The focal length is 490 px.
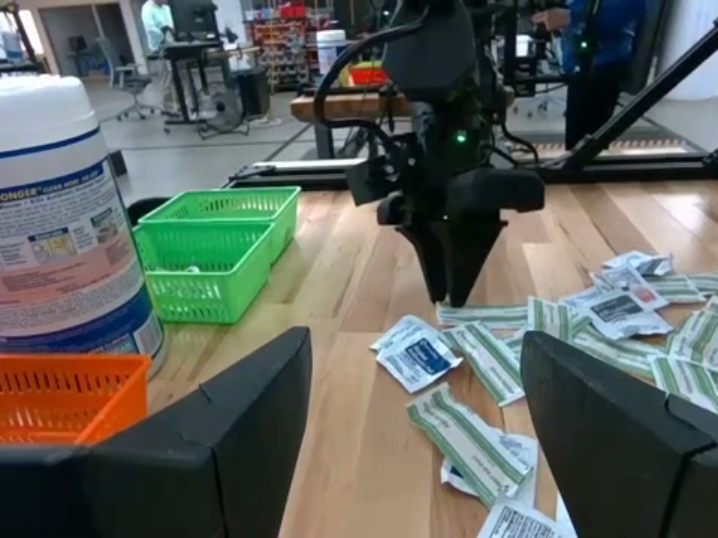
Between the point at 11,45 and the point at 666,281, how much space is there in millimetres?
4727

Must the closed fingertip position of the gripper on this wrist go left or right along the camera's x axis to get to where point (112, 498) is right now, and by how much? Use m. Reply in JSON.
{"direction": "left", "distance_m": 0.034}

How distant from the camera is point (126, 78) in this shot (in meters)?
4.815

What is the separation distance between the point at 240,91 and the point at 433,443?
15.515ft

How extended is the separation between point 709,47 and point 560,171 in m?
0.237

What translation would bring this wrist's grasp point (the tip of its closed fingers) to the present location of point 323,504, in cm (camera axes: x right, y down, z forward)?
(-3.4, 10.8, 15.5)

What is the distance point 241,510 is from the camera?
6.5 centimetres

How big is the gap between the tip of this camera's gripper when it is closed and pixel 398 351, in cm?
27.2

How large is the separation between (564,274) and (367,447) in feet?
0.922

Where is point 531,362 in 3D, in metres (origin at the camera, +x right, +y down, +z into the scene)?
(0.036, 0.019, 0.099)

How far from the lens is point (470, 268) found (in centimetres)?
39.5

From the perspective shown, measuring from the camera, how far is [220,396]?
0.073 metres

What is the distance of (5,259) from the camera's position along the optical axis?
0.957 ft

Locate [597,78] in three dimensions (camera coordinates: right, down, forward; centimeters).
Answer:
(91.2, -72.8, 180.8)

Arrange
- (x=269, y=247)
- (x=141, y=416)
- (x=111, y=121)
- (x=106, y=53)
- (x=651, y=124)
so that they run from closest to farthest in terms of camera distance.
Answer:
(x=141, y=416) → (x=269, y=247) → (x=651, y=124) → (x=106, y=53) → (x=111, y=121)

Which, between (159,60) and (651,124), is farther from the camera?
(159,60)

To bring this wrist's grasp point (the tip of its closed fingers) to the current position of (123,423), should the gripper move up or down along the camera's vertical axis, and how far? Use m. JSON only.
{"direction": "down", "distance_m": 0.067}

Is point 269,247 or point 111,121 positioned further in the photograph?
point 111,121

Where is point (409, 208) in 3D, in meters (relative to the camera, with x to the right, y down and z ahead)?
(0.045, -0.054, 0.431)

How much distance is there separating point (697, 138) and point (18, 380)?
4.211m

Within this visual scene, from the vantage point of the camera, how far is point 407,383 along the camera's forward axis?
13.57 inches

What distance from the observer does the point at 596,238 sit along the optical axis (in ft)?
1.759

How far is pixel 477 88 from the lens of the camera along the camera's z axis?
0.364 metres

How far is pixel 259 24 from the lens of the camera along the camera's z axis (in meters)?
4.393

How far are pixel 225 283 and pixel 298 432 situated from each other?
13.19 inches

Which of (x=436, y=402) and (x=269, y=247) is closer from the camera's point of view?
(x=436, y=402)

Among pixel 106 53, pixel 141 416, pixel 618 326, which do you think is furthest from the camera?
pixel 106 53
